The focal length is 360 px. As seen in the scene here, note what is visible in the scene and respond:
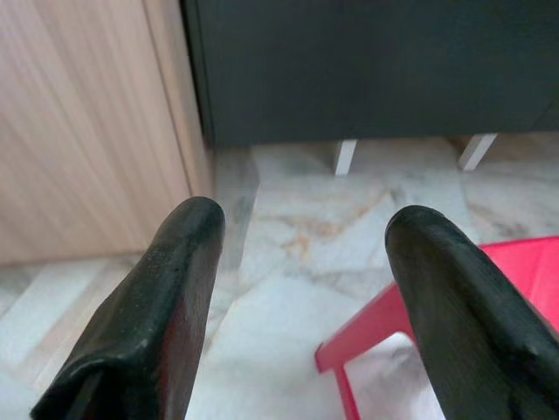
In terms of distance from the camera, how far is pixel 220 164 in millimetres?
1007

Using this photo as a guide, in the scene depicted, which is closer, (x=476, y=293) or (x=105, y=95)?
(x=476, y=293)

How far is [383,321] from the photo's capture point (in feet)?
1.40

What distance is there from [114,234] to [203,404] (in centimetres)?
35.8

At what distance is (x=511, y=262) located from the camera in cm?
35.0

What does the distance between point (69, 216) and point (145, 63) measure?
348mm

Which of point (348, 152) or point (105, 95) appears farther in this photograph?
point (348, 152)

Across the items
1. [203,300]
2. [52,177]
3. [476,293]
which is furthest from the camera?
[52,177]

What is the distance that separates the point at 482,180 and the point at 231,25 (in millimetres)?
844

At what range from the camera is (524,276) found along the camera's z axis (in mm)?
341

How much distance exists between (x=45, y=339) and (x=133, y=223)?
0.31 m

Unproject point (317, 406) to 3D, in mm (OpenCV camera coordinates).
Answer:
(67, 361, 647)

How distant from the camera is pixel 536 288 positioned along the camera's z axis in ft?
1.09

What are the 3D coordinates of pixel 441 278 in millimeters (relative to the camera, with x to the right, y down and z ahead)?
(34, 15, 75)

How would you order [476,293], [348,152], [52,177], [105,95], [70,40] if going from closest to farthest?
[476,293] → [70,40] → [105,95] → [52,177] → [348,152]

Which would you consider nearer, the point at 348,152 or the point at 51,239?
the point at 51,239

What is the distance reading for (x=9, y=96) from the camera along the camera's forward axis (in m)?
0.43

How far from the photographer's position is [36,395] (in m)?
0.64

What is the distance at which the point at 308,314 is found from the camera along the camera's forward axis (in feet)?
2.48

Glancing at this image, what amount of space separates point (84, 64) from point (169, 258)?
0.44m

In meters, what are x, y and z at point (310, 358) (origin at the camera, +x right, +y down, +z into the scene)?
(0.058, 0.294, 0.701)

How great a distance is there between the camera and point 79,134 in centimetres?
48.6

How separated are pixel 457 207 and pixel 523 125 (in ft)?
0.83
